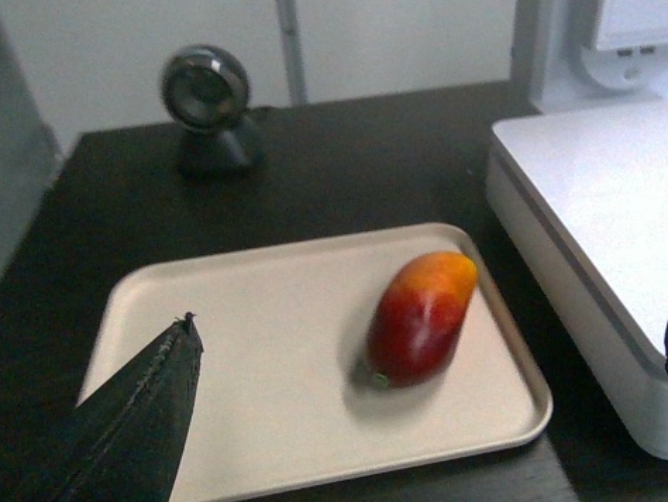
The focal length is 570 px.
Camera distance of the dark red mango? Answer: ~36.1 centimetres.
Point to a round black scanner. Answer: (207, 105)
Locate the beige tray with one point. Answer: (274, 374)
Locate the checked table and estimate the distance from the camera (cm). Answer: Not in this picture.
